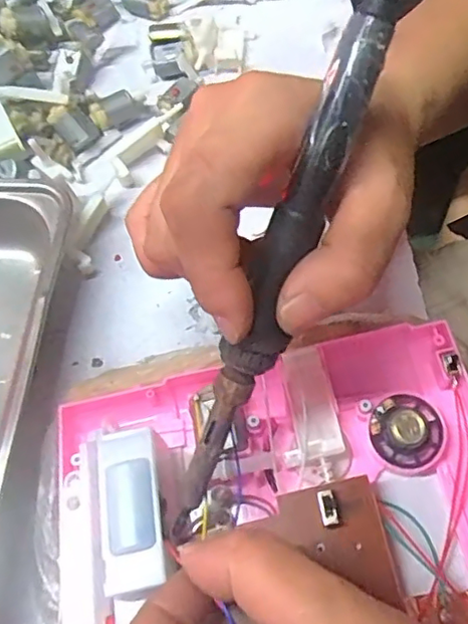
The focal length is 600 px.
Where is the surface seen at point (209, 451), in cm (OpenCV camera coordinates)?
(-0.7, 4.6, 20.8)

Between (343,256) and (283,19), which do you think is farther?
(283,19)

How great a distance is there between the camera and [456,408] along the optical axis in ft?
0.793

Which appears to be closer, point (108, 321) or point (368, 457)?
point (368, 457)

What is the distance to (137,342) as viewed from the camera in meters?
0.311

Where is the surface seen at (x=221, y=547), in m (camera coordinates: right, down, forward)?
(-0.003, 0.069, 0.190)

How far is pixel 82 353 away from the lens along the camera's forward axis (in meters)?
0.308

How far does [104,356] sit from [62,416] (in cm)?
5.9

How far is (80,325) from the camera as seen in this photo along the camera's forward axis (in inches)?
12.39

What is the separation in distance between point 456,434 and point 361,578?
6.5 cm

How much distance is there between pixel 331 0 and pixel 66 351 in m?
0.307

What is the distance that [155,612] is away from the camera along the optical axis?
7.48 inches

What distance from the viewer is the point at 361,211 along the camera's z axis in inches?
7.20

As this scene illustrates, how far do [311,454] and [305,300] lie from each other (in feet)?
0.268

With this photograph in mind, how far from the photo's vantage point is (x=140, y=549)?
7.96 inches

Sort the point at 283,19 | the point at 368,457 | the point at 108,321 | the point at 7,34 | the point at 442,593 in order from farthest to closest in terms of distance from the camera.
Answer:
1. the point at 283,19
2. the point at 7,34
3. the point at 108,321
4. the point at 368,457
5. the point at 442,593

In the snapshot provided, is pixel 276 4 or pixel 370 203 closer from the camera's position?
pixel 370 203

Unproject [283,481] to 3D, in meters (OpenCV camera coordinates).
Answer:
(0.020, 0.065, 0.243)

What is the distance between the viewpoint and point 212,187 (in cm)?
16.5

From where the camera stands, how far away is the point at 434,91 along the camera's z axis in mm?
235

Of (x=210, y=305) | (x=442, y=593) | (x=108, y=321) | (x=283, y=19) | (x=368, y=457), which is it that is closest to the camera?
(x=210, y=305)

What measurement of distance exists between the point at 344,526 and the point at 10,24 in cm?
34.6

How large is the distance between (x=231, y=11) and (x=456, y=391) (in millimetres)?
318
